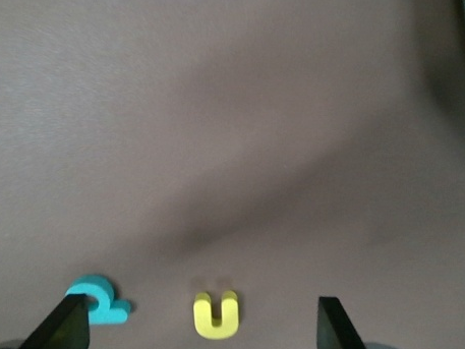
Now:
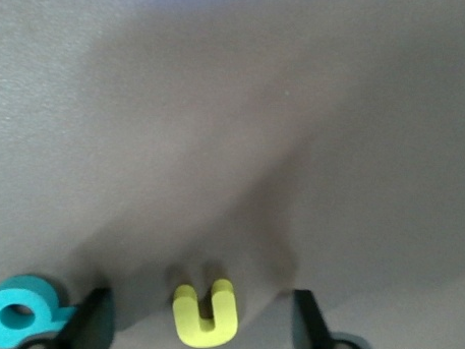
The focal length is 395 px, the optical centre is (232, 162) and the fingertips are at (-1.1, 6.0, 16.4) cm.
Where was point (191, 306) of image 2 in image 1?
[206, 308]
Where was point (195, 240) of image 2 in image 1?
[213, 261]
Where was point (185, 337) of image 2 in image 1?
[200, 330]
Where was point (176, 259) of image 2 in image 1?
[199, 273]
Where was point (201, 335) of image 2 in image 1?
[212, 329]
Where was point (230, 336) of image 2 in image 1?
[233, 332]
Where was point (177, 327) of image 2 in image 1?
[195, 322]
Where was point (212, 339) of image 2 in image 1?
[219, 333]
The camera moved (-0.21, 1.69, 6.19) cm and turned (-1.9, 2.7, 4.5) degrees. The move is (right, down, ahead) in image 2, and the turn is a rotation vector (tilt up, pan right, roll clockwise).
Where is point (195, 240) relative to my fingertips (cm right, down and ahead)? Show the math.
In image 1: (213, 261)
Lens distortion: small
Corrected for the turn = (213, 261) rotated by (1.9, -2.7, -4.5) degrees = (202, 249)
Parallax in y = 249 - 240 = 9 px, too small to triangulate
Depth ≈ 14.6 cm
Right of the camera = (x - centre x) * depth / focal length = (195 - 232) * 14.6 / 395 = -1.4 cm
Down from the camera = (y - centre y) * depth / focal length = (240 - 162) * 14.6 / 395 = 2.9 cm
Offset = (right, down, depth) - fingertips = (-1.4, 2.9, 14.6) - (-1.1, 6.0, 16.4) = (-0.3, -3.1, -1.8) cm
Between the fingers? no
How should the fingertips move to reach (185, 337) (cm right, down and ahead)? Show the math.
In image 1: (200, 330)
Lens distortion: small
Corrected for the turn = (200, 330) rotated by (1.9, -2.7, -4.5) degrees = (194, 318)
Parallax in y = 318 - 337 = -19 px
Pixels from centre = 318 - 162 = 156 px
Depth = (focal length * move down - pixels from centre * move ahead) / parallax = (395 * 1.69 - 156 * 6.19) / (-19) = (667.55 - 965.64) / (-19) = -298.09 / (-19) = 15.7 cm
Right of the camera = (x - centre x) * depth / focal length = (185 - 232) * 15.7 / 395 = -1.9 cm
Down from the camera = (y - centre y) * depth / focal length = (337 - 162) * 15.7 / 395 = 7.0 cm
Offset = (right, down, depth) - fingertips = (-1.9, 7.0, 15.7) - (-1.1, 6.0, 16.4) = (-0.8, 1.0, -0.7) cm
Between the fingers? yes
